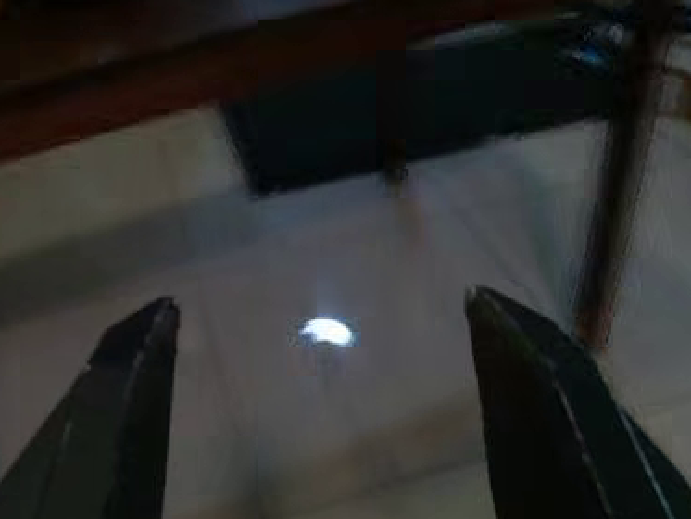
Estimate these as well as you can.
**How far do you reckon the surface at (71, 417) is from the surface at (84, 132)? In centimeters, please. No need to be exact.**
Roughly 59 centimeters in a straight line.

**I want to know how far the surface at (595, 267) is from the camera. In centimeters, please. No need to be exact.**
Roughly 108 centimeters.

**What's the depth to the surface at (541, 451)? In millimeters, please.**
Its depth is about 88 millimeters.

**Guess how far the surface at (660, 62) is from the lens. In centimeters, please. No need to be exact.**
Approximately 88 centimeters.

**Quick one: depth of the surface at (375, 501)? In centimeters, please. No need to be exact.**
It's about 100 centimeters away.

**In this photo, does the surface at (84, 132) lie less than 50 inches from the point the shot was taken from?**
Yes

